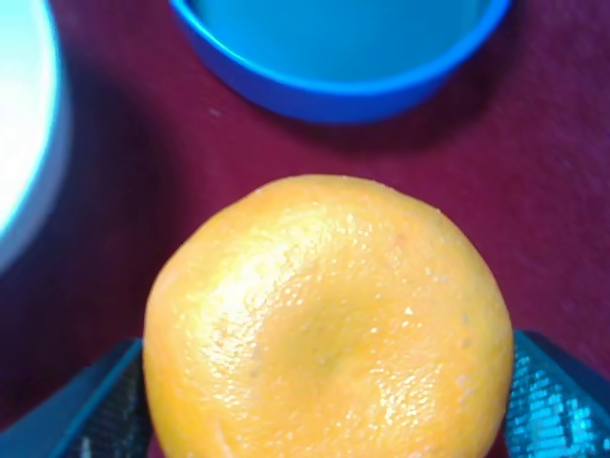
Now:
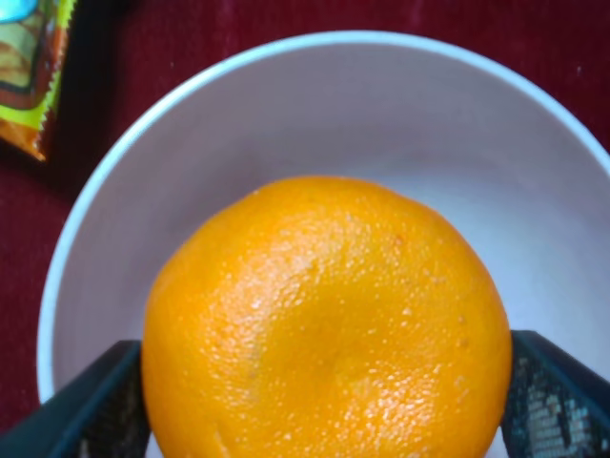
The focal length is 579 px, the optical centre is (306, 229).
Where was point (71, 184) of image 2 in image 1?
out of view
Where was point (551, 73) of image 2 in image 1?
out of view
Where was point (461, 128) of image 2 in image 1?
out of view
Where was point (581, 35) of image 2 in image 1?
out of view
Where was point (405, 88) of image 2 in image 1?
out of view
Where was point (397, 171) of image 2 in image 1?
out of view
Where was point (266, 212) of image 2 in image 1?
moved
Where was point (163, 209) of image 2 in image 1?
out of view
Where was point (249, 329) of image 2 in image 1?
moved
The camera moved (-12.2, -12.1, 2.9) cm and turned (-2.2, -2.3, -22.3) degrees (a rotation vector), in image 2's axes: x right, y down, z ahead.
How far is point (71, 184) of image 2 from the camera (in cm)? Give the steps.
Same point in image 1: out of view, so can't triangulate
Estimated depth ≈ 19.7 cm
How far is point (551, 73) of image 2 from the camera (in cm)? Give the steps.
Same point in image 1: out of view, so can't triangulate
Estimated depth ≈ 22.2 cm
